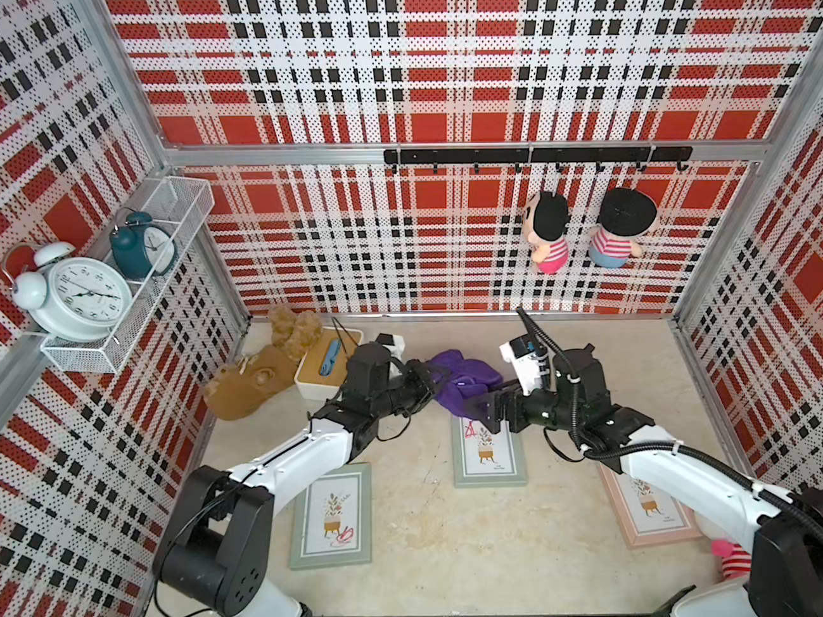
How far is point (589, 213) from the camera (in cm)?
106.2
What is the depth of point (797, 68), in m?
0.821
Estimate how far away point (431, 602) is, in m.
0.803
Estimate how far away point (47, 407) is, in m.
0.667
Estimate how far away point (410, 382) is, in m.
0.777
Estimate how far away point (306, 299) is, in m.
1.253
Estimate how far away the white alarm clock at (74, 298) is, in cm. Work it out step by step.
Endpoints: (53, 337), (95, 259)
Physical size ≈ 12.3 cm
Size in the image = √((95 - 53)² + (337 - 259)²) = 89 px
Focal length ≈ 460 px
Depth = focal length · physical size / size in the image = 460 · 12.3 / 89 = 63.6 cm
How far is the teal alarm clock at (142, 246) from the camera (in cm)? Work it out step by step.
Endpoints: (135, 279), (150, 214)
Physical size ≈ 11.1 cm
Size in the image = √((150 - 135)² + (279 - 214)²) = 67 px
Depth = focal length · physical size / size in the image = 460 · 11.1 / 67 = 76.2 cm
